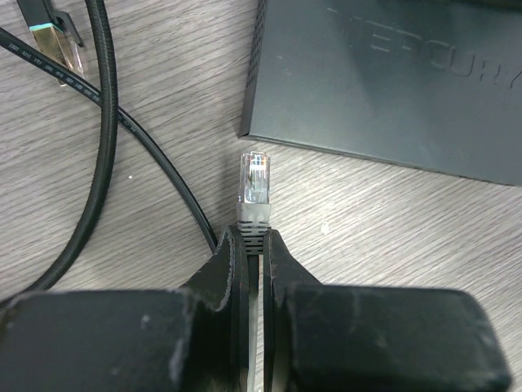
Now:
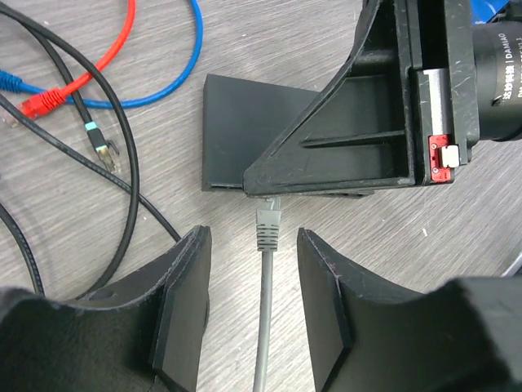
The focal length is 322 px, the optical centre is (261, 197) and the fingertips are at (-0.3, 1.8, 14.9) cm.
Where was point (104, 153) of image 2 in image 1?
[47, 37]
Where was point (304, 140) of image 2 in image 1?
out of view
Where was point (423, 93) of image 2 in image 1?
out of view
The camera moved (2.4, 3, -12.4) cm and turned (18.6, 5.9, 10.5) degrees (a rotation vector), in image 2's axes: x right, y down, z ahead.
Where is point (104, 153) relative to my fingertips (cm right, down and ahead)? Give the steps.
Match in image 1: (47, 37)
Lens distortion: small
Without the rotation = (47, 37) rotated by (-18.6, -5.9, -10.5) degrees = (0, 188)
Disparity in x = 0 - 104 = -104 px
Pixels from centre = 0 - 261 = -261 px
Depth = (focal length × move right - pixels from centre × move ahead) / disparity = (322 × 2.4 - (-261) × (-12.4)) / (-104) = (772.8 - 3236.4) / (-104) = -2463.6 / (-104) = 23.7 cm
Right of the camera = (x - centre x) × depth / focal length = (104 - 261) × 23.7 / 322 = -11.6 cm
Down from the camera = (y - centre y) × depth / focal length = (153 - 197) × 23.7 / 322 = -3.2 cm
Offset = (right, down, depth) - fingertips = (-11.6, -3.2, 23.7) - (-0.3, 1.8, 14.9) = (-11.3, -5.0, 8.8) cm
Between the fingers? no
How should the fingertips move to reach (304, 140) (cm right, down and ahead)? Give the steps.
Match in image 1: out of view, so can't triangulate
Depth by eye ≈ 16.2 cm
Right of the camera = (x - centre x) × depth / focal length = (304 - 261) × 16.2 / 322 = 2.2 cm
Down from the camera = (y - centre y) × depth / focal length = (140 - 197) × 16.2 / 322 = -2.9 cm
Offset = (right, down, depth) - fingertips = (2.2, -2.9, 16.2) - (-0.3, 1.8, 14.9) = (2.5, -4.7, 1.3) cm
Between the fingers? no
